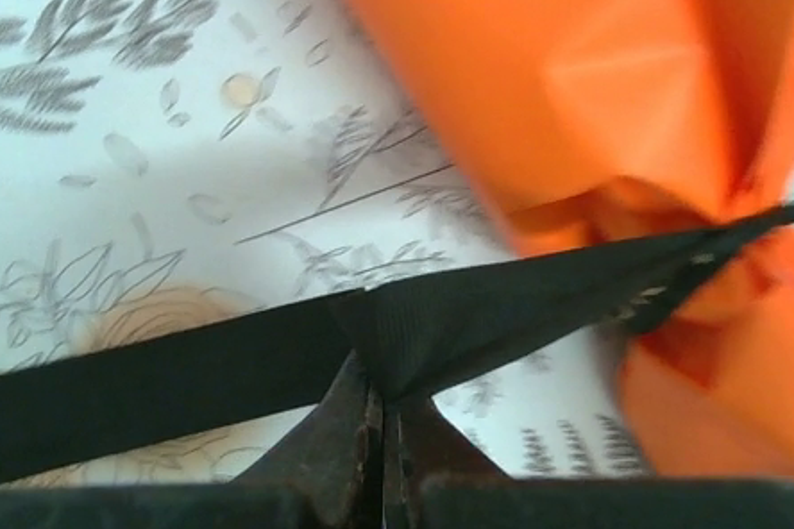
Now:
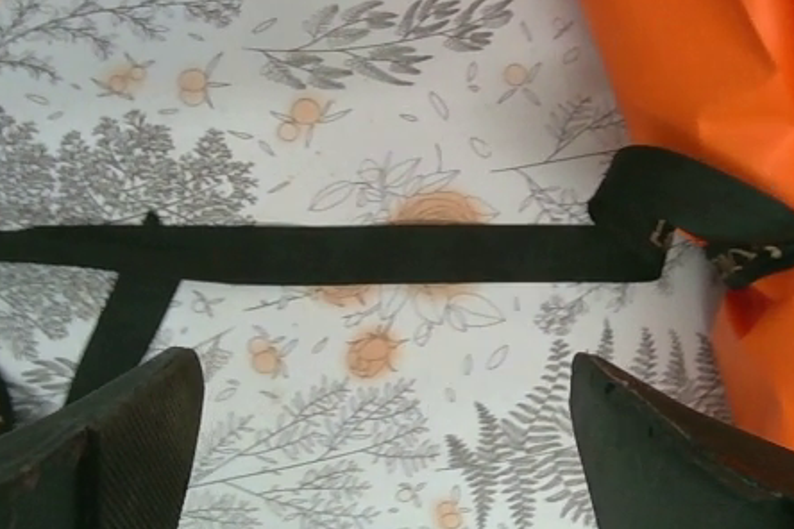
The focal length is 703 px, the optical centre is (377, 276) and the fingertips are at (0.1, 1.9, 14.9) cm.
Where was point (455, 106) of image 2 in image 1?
[153, 151]
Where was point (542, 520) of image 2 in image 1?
out of view
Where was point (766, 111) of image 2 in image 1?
[647, 29]
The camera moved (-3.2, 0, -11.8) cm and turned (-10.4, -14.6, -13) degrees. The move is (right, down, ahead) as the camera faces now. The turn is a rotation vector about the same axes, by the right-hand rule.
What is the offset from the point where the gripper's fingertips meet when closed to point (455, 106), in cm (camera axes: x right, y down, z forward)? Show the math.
In image 1: (153, 151)
Lens distortion: small
With the camera's turn undone = (153, 151) rotated by (10.4, 14.6, 13) degrees = (380, -6)
Disparity in y = -6 - 106 = -112 px
Pixels from centre = -6 - 276 = -282 px
Depth = (focal length · move down - pixels from centre · move ahead) / disparity = (703 · 0 - (-282) · (-11.8)) / (-112) = (0 - 3327.6) / (-112) = -3327.6 / (-112) = 29.7 cm
Right of the camera = (x - centre x) · depth / focal length = (455 - 377) · 29.7 / 703 = 3.3 cm
Down from the camera = (y - centre y) · depth / focal length = (106 - 276) · 29.7 / 703 = -7.2 cm
From the fingertips = (right, down, depth) - fingertips = (3.3, -7.2, 29.7) - (0.1, 1.9, 14.9) = (3.2, -9.1, 14.8) cm
Would closing now pinch that exact spot? no
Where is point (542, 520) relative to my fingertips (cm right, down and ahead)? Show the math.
In image 1: out of view, so can't triangulate
Depth ≈ 31.7 cm
Right of the camera = (x - centre x) · depth / focal length = (542 - 377) · 31.7 / 703 = 7.4 cm
Down from the camera = (y - centre y) · depth / focal length = (520 - 276) · 31.7 / 703 = 11.0 cm
From the fingertips = (right, down, depth) - fingertips = (7.4, 11.0, 31.7) - (0.1, 1.9, 14.9) = (7.3, 9.1, 16.8) cm
Would closing now pinch that exact spot? no
